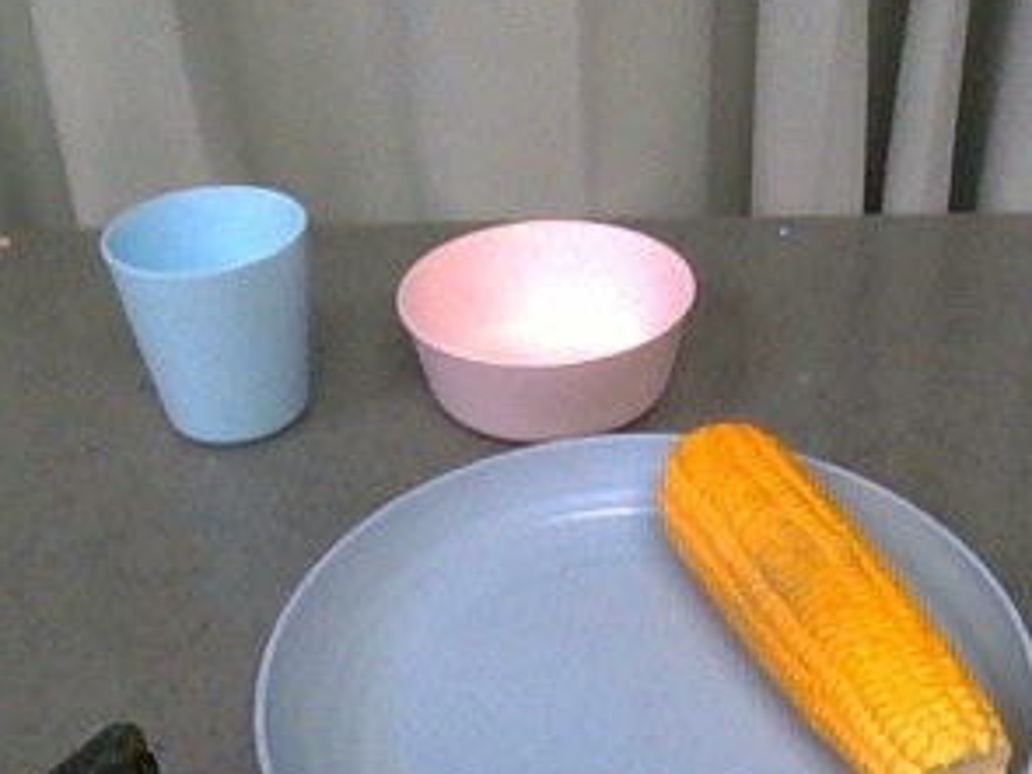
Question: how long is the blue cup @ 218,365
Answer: 4.1 in

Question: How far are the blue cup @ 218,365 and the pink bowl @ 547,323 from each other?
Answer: 5.8 in

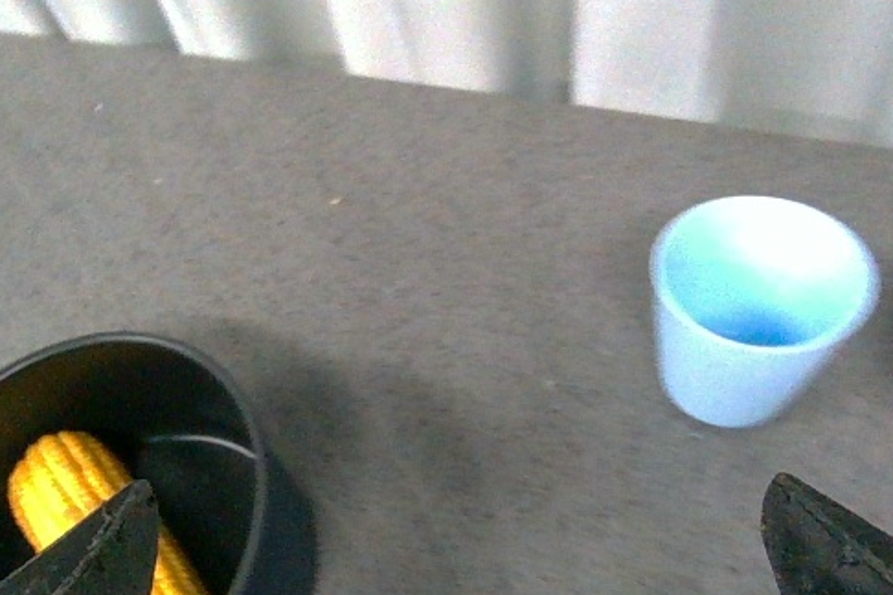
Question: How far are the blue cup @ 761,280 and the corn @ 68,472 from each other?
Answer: 12.5 in

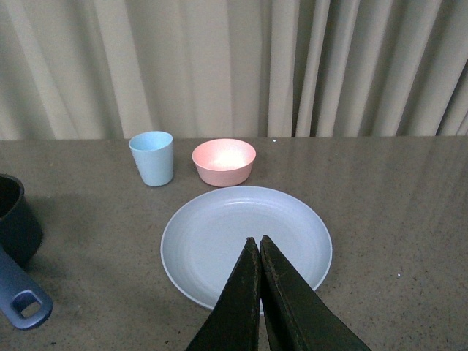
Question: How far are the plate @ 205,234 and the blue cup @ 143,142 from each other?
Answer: 8.9 in

